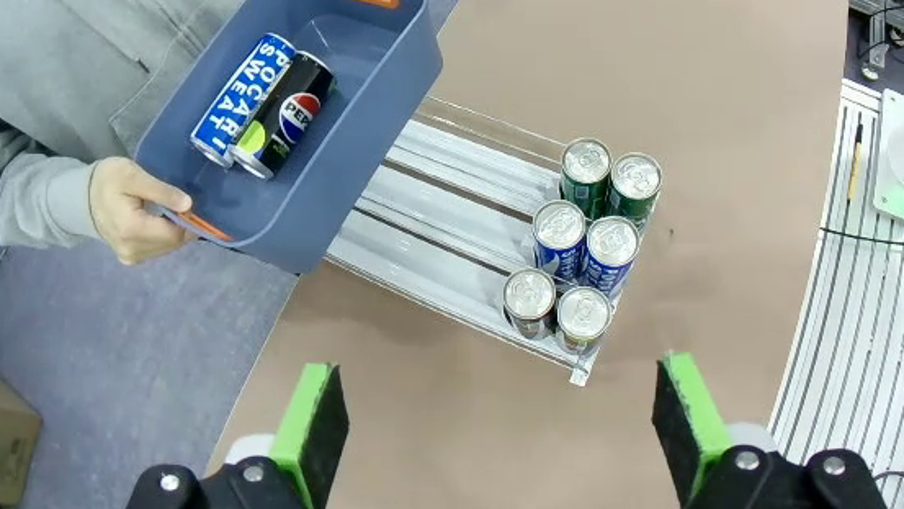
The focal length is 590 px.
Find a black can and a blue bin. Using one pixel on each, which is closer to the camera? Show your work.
Black can: pixel (278, 125), depth ≈ 52.3 cm
Blue bin: pixel (358, 17), depth ≈ 61.1 cm
Comparison: 52.3 < 61.1
Answer: black can
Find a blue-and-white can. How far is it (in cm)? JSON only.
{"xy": [260, 71], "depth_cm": 54.7}
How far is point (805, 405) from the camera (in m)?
0.713
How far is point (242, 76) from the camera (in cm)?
54.6
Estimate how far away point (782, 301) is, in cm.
65.3
